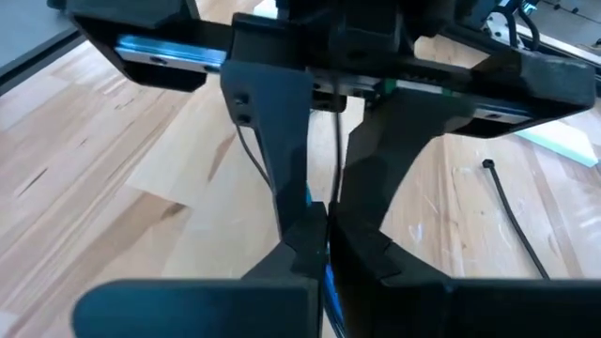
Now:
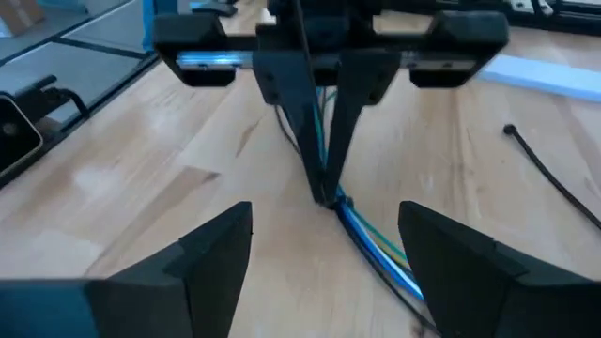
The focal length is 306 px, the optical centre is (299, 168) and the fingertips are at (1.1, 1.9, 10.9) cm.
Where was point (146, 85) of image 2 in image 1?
[85, 61]
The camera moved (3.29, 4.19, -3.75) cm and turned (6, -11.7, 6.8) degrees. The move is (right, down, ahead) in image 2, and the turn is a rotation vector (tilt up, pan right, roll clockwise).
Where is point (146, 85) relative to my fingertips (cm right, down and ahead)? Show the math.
Same point in image 1: (85, 61)
Lens distortion: small
Corrected for the turn = (85, 61) rotated by (-6, 11.7, -6.8) degrees = (164, 124)
Shift in y = 124 - 85 = 39 px
Pixels from centre = 124 - 168 = -44 px
Depth = (focal length · move down - pixels from centre · move ahead) / shift = (306 · 4.19 - (-44) · (-3.75)) / 39 = (1282.14 - 165) / 39 = 1117.14 / 39 = 28.6 cm
Right of the camera ≈ -14.4 cm
Down from the camera ≈ -7.8 cm
From the fingertips = (right, down, depth) - fingertips = (-14.4, -7.8, 28.6) - (1.1, 1.9, 10.9) = (-15.5, -9.7, 17.7) cm
Between the fingers? no
